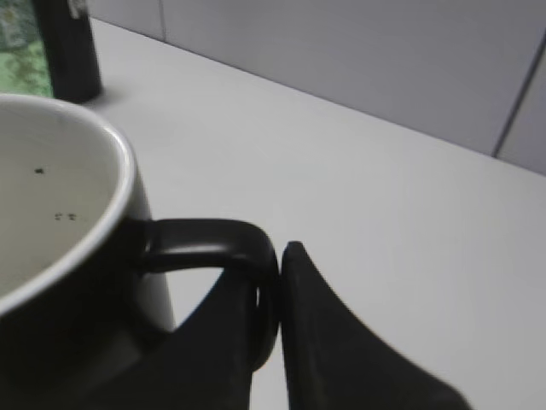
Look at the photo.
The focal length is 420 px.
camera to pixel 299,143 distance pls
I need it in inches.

around 13.4 in

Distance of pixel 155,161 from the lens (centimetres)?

around 31.2 cm

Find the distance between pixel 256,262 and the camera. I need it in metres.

around 0.096 m

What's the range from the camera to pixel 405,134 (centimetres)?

around 36.2 cm

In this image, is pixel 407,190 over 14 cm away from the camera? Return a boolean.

true

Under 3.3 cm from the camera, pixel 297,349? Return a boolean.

false

